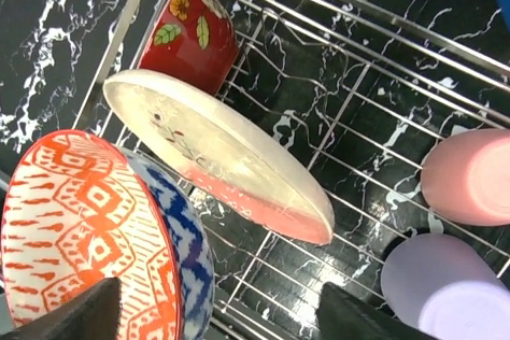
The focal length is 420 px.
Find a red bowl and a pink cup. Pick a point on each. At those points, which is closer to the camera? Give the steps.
Red bowl: pixel (192, 47), depth ≈ 32.0 cm
Pink cup: pixel (484, 176), depth ≈ 26.4 cm
Depths: 26.4 < 32.0
Closer: pink cup
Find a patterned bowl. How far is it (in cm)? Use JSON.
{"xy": [189, 244], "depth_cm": 14.2}
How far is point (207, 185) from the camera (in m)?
0.422
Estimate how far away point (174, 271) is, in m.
0.130
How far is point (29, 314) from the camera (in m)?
0.200
